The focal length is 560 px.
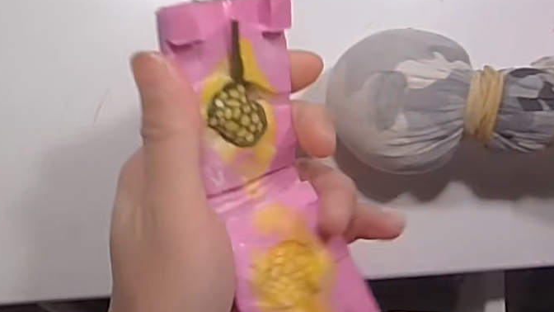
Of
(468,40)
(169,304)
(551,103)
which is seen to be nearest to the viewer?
(169,304)

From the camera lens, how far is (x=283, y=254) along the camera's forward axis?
0.193 m

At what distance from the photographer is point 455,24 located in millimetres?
783

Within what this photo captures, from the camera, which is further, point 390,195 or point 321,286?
point 390,195

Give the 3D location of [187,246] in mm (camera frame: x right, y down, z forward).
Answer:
(-26, 27, 162)

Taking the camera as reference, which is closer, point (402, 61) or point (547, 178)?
point (402, 61)

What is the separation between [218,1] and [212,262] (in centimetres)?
8.3

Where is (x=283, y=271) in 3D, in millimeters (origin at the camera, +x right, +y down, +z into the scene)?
(2, 40, 192)

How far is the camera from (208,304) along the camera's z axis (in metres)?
0.163

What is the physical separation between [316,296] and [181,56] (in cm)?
9.2

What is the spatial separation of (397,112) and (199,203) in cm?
9.1

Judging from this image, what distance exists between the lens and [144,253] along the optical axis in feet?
0.529

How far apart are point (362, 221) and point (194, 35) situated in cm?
8.4

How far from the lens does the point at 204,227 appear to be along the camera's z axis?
16.5 cm

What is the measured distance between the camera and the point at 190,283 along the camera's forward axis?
0.528 feet

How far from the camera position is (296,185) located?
0.205 metres

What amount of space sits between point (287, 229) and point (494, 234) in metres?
0.127

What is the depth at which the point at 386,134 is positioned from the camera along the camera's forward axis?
218mm

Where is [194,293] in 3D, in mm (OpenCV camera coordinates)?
(-24, 40, 161)

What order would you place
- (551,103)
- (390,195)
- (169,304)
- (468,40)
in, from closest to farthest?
(169,304)
(551,103)
(390,195)
(468,40)

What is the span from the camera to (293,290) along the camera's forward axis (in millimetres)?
190

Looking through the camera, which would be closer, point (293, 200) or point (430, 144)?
point (293, 200)
